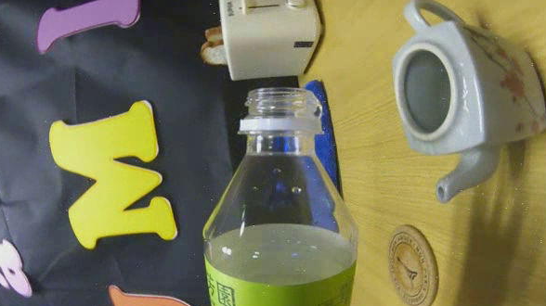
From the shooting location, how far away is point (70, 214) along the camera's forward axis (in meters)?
0.59

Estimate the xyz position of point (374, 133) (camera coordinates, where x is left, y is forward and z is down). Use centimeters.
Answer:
(-11.8, 33.2, -2.8)

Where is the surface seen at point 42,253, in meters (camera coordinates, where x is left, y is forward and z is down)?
(0.656, 0.602, 0.283)

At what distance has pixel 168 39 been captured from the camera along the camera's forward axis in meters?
0.60

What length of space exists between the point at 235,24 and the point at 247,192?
35.7cm

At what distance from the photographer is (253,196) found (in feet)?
0.32

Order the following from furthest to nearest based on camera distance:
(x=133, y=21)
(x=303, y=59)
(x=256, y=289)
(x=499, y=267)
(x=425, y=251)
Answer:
1. (x=133, y=21)
2. (x=303, y=59)
3. (x=425, y=251)
4. (x=499, y=267)
5. (x=256, y=289)

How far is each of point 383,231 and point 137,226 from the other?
1.723 feet

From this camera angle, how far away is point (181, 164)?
0.60 metres

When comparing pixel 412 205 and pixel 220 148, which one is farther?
pixel 220 148

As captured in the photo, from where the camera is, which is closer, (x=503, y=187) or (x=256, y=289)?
(x=256, y=289)

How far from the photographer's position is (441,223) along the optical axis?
213mm

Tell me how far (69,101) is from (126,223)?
14.46 inches

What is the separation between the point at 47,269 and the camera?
604 mm

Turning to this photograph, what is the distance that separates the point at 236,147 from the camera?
612 millimetres

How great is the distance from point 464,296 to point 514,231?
0.279 feet

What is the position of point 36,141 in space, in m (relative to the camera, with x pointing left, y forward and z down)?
(0.607, 0.592, -0.067)

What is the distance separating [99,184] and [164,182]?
0.17 m

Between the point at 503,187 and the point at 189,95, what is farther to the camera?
the point at 189,95

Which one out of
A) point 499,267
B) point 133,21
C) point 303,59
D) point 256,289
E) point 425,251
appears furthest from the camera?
point 133,21

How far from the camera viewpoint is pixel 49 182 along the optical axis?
23.49 inches

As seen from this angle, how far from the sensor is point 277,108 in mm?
103

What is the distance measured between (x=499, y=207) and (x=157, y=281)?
2.299 feet
